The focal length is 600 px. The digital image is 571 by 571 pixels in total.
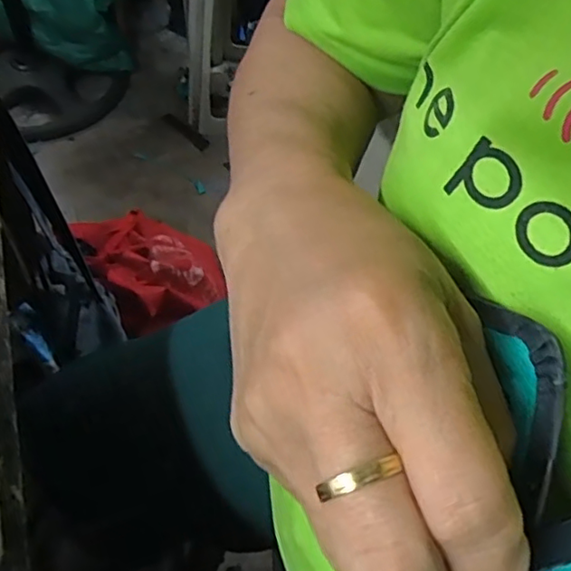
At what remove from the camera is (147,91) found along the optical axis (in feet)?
5.180

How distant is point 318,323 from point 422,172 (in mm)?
91

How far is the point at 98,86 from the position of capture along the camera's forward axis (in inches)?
61.62

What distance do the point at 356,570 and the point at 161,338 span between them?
1.512 feet

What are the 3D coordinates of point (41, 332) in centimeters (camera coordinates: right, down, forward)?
(-30.5, 5.6, 76.7)

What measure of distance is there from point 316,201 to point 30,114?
155.1 cm

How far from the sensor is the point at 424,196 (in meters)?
0.203

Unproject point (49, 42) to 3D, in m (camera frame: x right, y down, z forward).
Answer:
(-0.635, -0.653, 1.555)

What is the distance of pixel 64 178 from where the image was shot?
141.3cm

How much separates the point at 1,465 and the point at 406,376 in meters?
0.266

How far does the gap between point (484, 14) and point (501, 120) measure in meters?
0.038

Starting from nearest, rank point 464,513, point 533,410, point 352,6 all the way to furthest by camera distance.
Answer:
point 464,513
point 533,410
point 352,6

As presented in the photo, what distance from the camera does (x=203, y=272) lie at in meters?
1.050

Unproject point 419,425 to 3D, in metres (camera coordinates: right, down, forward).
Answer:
(0.029, 0.030, 0.131)

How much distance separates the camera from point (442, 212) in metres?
0.195

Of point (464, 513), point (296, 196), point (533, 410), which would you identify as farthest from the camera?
point (296, 196)

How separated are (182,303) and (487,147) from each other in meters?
0.824

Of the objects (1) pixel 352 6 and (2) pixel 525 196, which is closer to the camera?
(2) pixel 525 196

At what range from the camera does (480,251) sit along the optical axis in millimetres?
187

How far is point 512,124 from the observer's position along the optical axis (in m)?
0.175

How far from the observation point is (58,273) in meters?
0.841

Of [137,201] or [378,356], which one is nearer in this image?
[378,356]

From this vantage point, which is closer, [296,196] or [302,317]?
[302,317]
